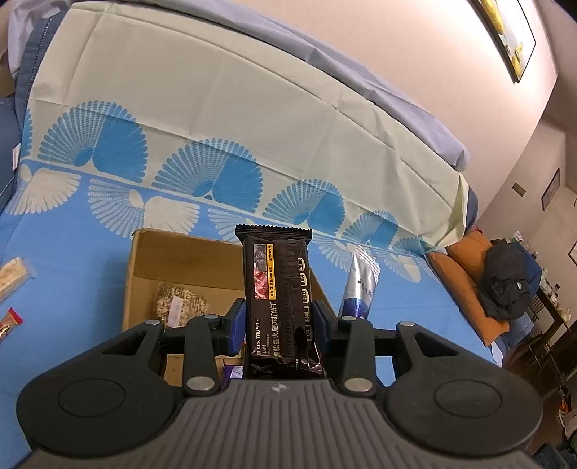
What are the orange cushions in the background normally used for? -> Making a seat comfortable
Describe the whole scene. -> A black gripper holds a dark packet over an open cardboard box with other packaged items in it. The box sits on a bed with a blue and cream fan-patterned cover, and a few more items lie at the left. In the background there are pale walls, framed pictures and a chair with orange cushions.
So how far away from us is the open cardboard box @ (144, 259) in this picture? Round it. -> 36 cm
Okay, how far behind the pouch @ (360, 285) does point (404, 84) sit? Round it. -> 57 cm
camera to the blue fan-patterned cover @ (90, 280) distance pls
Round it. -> 35 cm
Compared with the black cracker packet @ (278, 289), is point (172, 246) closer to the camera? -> no
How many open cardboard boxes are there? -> There is one open cardboard box.
